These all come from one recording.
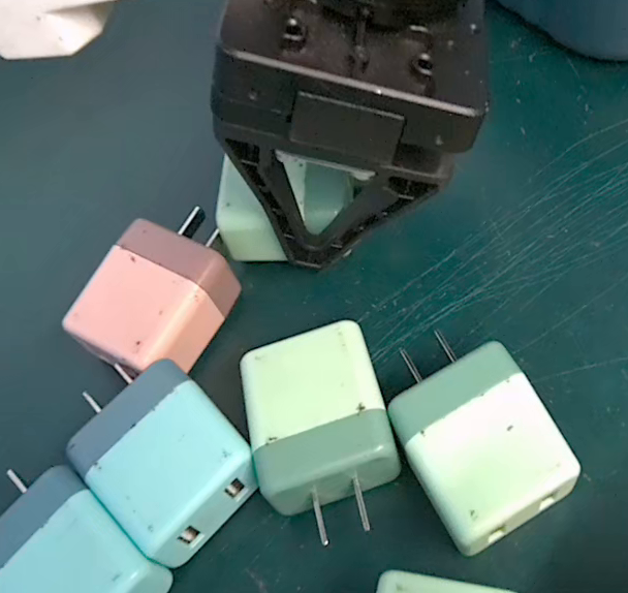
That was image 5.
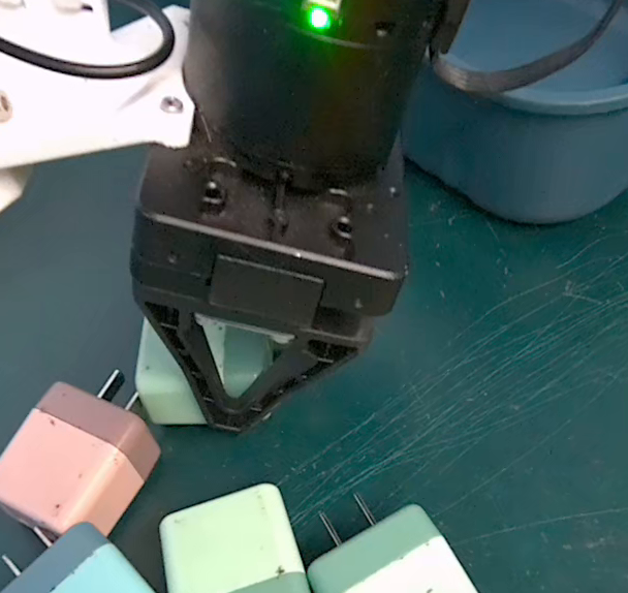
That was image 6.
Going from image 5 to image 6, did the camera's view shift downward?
no
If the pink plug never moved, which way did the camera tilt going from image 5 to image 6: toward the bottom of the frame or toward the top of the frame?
toward the top of the frame
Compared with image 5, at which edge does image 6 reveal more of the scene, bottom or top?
top
